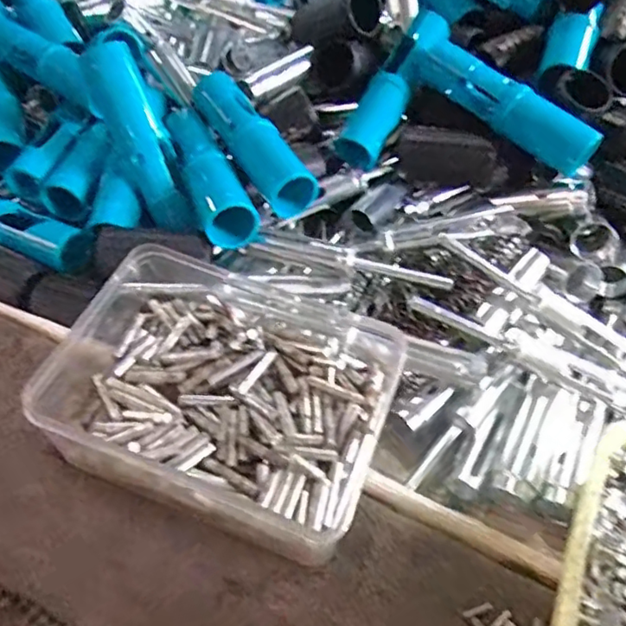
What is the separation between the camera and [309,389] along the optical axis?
0.912 ft

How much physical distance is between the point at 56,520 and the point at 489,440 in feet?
0.713

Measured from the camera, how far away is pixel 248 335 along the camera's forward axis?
0.934ft

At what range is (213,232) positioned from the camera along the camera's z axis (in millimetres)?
316

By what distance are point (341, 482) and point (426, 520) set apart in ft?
0.173

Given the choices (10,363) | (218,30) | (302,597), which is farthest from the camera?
(218,30)

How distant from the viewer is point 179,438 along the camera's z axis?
10.37 inches

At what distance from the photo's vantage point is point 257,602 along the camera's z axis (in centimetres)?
24.8

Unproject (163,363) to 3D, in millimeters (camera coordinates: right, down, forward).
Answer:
(-75, 25, 290)

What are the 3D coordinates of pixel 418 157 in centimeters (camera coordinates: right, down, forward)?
(7.0, -10.2, 38.1)

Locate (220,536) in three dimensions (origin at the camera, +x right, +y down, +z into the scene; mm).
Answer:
(-41, 99, 257)

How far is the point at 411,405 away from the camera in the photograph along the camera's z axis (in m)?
0.313

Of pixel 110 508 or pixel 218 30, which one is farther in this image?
pixel 218 30

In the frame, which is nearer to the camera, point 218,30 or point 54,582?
point 54,582

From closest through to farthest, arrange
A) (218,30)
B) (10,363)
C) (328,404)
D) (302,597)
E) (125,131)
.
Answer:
1. (302,597)
2. (328,404)
3. (10,363)
4. (125,131)
5. (218,30)

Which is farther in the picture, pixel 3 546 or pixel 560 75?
pixel 560 75

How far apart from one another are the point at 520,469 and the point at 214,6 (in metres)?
0.426

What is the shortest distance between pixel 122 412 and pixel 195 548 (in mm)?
71

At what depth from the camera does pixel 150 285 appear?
1.009 feet

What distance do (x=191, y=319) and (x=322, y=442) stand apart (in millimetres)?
93

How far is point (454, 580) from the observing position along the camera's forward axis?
255 mm

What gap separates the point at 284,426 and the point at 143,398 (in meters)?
0.071

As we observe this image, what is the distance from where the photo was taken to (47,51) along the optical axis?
388 mm
